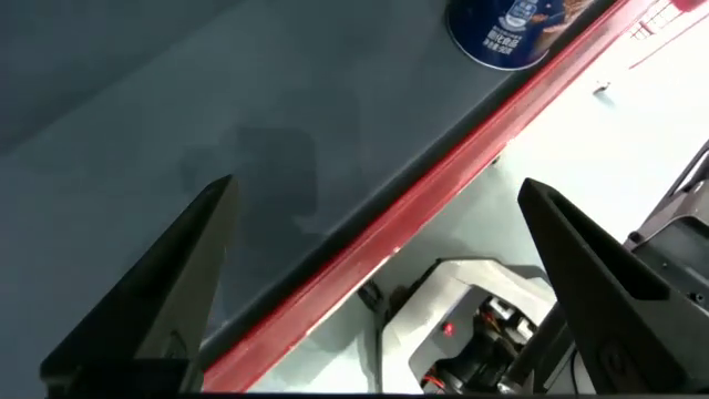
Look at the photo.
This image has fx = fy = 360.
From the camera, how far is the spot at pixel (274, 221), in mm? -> approx. 179 mm
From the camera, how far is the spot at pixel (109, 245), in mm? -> approx. 170 mm
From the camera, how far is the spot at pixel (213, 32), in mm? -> approx. 202 mm
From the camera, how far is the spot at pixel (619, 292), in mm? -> approx. 83 mm
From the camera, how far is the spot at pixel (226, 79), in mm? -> approx. 196 mm
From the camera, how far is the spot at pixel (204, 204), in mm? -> approx. 103 mm
